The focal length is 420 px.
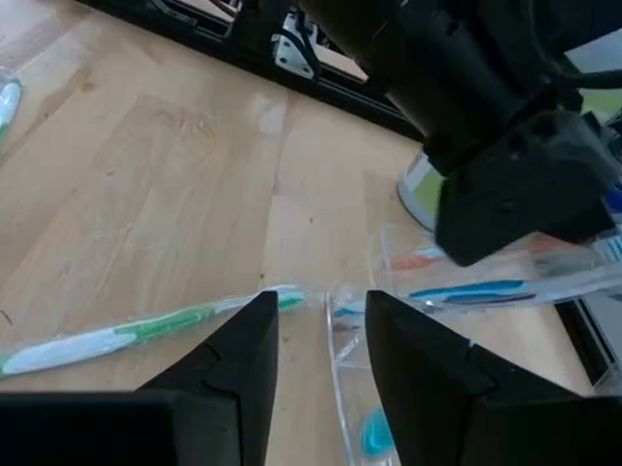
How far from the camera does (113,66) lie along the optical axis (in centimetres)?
39.6

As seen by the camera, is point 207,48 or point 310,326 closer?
point 310,326

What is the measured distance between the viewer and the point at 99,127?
32.8 centimetres

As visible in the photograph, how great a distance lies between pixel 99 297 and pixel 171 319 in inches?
1.73

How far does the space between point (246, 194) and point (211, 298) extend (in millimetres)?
112

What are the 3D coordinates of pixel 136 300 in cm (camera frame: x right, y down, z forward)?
(-10.4, 4.1, 24.3)

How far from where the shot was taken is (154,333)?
0.754ft

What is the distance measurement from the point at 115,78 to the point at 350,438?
366mm

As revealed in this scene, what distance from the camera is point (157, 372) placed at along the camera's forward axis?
0.723 ft

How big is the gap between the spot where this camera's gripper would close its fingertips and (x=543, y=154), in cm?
7.9

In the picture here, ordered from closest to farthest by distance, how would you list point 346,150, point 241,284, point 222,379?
1. point 222,379
2. point 241,284
3. point 346,150

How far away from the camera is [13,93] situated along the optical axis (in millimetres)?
306

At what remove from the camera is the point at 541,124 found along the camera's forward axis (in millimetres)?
137

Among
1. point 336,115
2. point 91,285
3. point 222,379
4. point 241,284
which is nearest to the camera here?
point 222,379

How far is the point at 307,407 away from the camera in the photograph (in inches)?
9.64

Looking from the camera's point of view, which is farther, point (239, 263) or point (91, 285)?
point (239, 263)

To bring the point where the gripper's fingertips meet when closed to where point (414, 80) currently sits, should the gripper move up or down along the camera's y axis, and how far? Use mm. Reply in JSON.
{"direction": "up", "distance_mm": 83}

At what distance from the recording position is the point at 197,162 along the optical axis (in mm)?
351

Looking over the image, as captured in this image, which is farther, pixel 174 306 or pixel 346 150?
pixel 346 150

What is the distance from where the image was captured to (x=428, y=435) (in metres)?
0.072

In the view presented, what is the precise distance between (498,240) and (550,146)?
0.107ft

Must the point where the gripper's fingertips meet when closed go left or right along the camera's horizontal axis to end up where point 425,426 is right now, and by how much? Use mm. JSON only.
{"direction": "right", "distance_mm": 17}

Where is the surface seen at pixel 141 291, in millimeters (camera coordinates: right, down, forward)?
(-104, 36, 248)

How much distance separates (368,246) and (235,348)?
0.307 m

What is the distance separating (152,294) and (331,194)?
0.203m

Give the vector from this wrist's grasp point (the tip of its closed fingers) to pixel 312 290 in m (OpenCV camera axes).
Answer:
(-0.002, 0.023, 0.200)

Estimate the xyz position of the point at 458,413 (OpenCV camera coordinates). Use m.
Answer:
(0.021, 0.027, 0.063)
